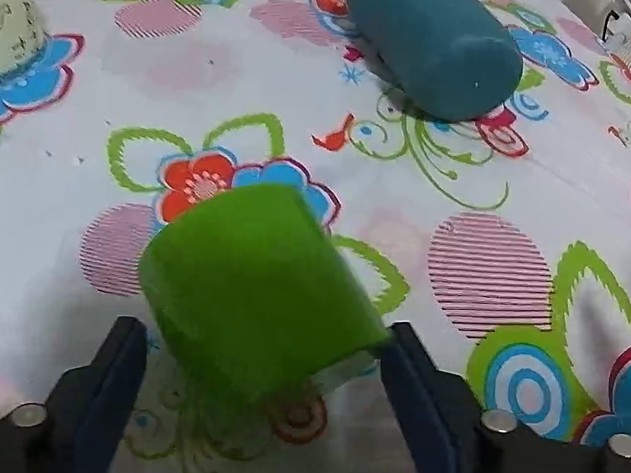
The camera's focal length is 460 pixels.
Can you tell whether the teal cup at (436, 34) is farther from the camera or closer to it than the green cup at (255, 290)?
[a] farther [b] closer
a
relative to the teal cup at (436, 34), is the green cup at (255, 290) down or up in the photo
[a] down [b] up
a
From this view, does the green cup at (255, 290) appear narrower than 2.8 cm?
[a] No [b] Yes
a
